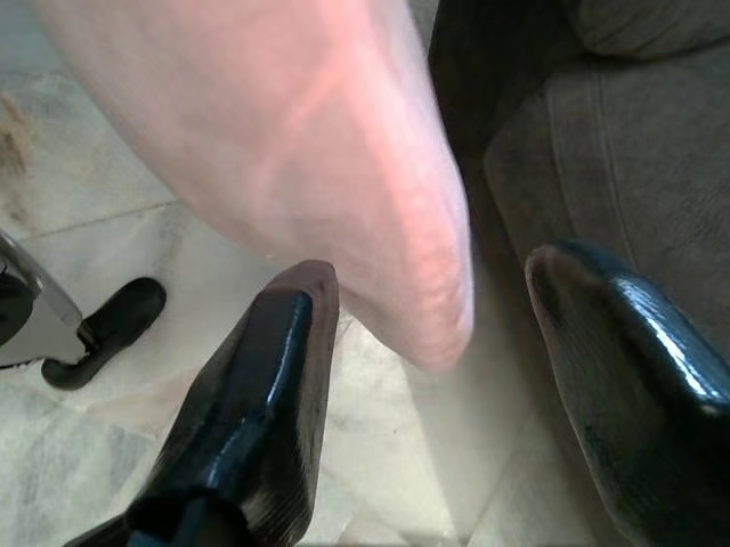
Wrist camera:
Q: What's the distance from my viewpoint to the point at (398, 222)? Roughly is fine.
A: approximately 0.17 m
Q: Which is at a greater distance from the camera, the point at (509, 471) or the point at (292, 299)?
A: the point at (509, 471)
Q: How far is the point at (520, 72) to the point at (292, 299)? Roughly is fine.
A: approximately 0.41 m
